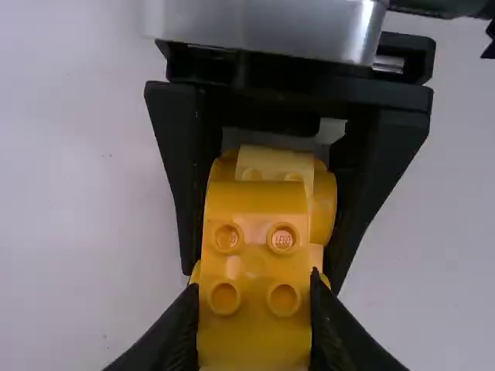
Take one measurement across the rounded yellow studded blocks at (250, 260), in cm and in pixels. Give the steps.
Actual size ≈ 3.2 cm
Edge pixels: (201, 252), (311, 271)
Apparent size = √((311 - 201)² + (271 - 252)²) = 112 px
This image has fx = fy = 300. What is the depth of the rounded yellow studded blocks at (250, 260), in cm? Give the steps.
Depth = focal length × actual size / apparent size = 300 × 3.2 / 112 = 8.6 cm
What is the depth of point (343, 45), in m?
0.06
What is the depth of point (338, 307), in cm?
7.4
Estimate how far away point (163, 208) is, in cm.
15.3
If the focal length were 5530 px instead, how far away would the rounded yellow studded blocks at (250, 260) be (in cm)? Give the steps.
Depth = focal length × actual size / apparent size = 5530 × 3.2 / 112 = 158.0 cm
